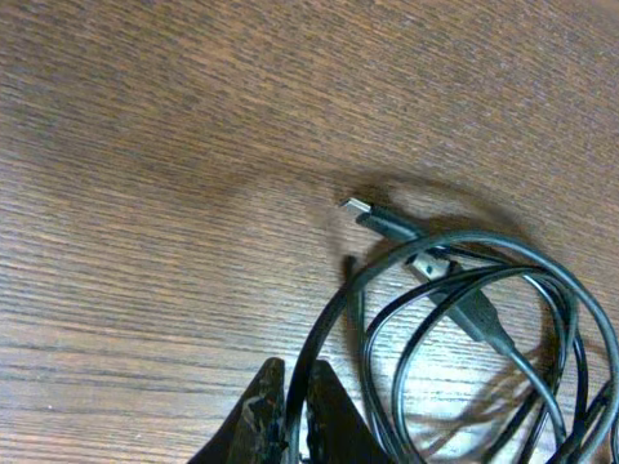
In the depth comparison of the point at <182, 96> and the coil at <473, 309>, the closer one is the point at <182, 96>.
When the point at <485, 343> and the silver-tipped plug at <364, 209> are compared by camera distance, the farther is the point at <485, 343>.
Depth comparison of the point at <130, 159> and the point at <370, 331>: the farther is the point at <370, 331>.
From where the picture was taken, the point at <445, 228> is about 14.2 centimeters away.
